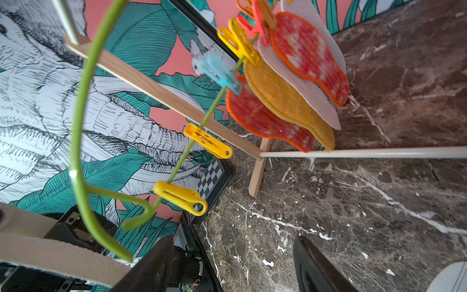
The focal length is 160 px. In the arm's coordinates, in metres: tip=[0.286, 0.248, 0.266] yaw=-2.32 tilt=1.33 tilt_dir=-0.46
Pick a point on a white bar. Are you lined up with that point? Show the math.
White bar: pixel (424, 153)
Going straight down, the gripper lands at: (377, 282)
Offset right in the image ≈ 0.120 m
Offset up in the image ≈ 0.117 m
Image right, in the arm's axes = (cos(yaw), sin(yaw)) = (cos(-2.32), sin(-2.32)) = (-0.681, -0.732)
Image up, in the arm's axes = (-sin(yaw), cos(yaw)) = (0.732, -0.681)
Move = offset right · image right + offset up · image up = 0.120 · (-0.681, -0.732) + 0.117 · (0.732, -0.681) = (0.004, -0.168) m
Goal = tip + move = (0.286, 0.248) + (0.004, -0.168) = (0.290, 0.080) m
Length of the move = √(0.004² + (-0.168)²) = 0.168 m
Lined up (within 0.02 m)? 0.168 ≥ 0.02, so no
